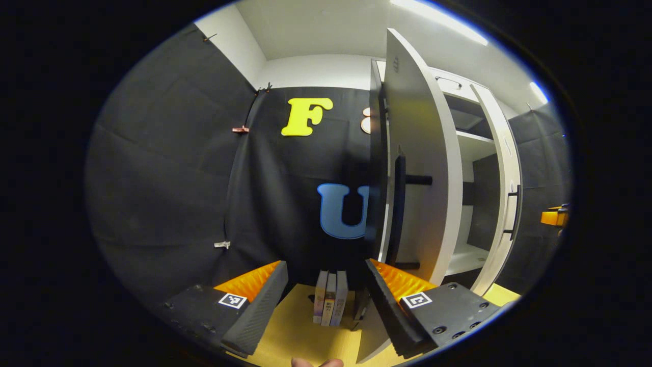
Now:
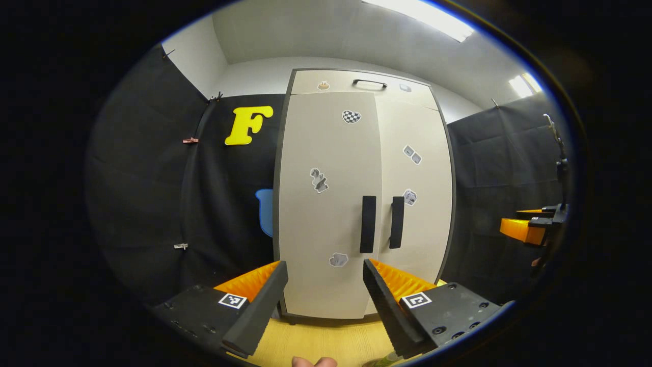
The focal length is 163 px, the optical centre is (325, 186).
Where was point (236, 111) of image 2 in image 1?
[291, 101]
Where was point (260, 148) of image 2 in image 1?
[320, 141]
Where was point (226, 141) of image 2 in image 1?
[283, 132]
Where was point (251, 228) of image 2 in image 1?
[309, 226]
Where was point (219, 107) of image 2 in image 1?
[270, 98]
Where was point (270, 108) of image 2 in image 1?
[329, 100]
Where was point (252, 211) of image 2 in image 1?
[313, 207]
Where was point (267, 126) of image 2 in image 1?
[328, 118]
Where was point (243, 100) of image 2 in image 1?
[296, 91]
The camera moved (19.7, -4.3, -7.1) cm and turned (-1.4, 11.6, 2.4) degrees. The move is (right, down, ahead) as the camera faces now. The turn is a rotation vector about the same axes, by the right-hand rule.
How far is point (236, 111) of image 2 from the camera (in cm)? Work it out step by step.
Same point in image 1: (291, 101)
Lens distortion: too large to triangulate
Depth ≈ 93.7 cm
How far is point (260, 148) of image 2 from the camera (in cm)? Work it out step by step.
Same point in image 1: (320, 141)
Lens distortion: too large to triangulate
Depth ≈ 92.8 cm
